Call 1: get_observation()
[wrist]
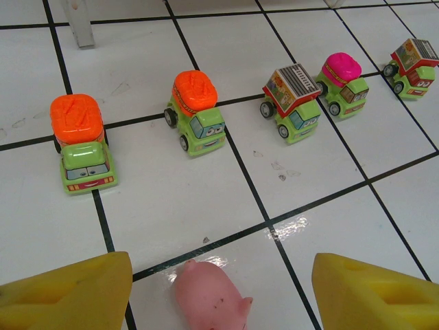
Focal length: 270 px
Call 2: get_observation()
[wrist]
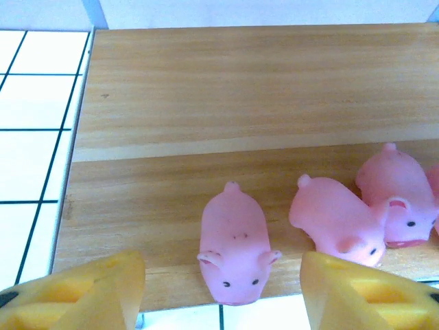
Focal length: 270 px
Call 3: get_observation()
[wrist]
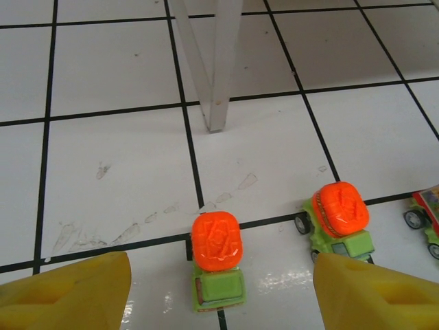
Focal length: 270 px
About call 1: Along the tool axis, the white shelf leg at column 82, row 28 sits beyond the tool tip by 0.147 m.
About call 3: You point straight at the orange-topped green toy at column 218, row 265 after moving 0.001 m left and 0.030 m down.
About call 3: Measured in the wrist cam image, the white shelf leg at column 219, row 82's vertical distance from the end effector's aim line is 0.046 m up.
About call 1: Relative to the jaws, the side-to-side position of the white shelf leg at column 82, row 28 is 0.100 m left.
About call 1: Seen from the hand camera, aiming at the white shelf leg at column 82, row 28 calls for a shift up.
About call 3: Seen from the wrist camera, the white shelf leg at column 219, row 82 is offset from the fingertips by 0.001 m left.
